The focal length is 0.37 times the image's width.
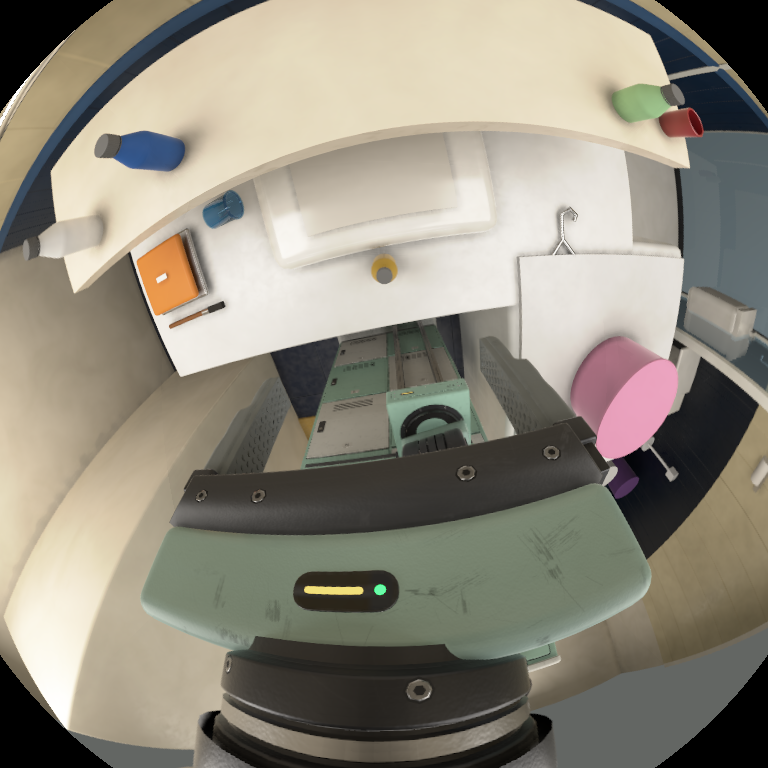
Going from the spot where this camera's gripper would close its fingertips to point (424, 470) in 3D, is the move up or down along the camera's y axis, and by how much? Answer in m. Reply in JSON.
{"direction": "down", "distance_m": 0.026}

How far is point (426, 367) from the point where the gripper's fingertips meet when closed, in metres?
1.01

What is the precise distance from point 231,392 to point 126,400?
96.7 cm

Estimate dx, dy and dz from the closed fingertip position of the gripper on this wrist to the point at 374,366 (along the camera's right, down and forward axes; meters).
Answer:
(-0.039, -0.071, 1.096)

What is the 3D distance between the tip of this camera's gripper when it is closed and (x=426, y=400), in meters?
0.41

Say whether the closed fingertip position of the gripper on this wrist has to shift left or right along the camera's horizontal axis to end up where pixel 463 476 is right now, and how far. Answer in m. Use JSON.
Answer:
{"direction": "right", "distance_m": 0.020}

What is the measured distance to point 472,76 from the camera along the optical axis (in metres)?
0.22

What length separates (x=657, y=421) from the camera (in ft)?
2.47

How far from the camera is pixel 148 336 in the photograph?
1.63m

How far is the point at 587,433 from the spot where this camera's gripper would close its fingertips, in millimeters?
107

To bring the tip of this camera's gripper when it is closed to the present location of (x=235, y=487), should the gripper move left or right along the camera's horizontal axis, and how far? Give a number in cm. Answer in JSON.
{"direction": "left", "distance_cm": 3.8}

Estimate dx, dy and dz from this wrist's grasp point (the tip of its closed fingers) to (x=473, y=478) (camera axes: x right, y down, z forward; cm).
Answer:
(2.2, 2.6, -9.7)

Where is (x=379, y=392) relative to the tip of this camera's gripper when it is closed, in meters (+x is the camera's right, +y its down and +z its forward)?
(-0.014, 0.038, 0.906)

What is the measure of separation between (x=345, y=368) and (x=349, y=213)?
78.0 centimetres

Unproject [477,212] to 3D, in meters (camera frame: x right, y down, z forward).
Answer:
(0.235, -0.432, 0.597)

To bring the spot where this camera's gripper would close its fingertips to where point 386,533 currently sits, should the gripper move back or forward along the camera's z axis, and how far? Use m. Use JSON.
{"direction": "back", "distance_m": 0.103}

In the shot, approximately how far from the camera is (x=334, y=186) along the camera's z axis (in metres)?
0.56

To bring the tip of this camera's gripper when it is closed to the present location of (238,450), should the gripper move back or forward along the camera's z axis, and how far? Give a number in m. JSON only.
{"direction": "back", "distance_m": 0.050}

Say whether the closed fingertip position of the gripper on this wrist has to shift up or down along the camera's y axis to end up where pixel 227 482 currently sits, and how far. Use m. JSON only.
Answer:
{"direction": "down", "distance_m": 0.034}

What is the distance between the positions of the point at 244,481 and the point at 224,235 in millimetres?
903
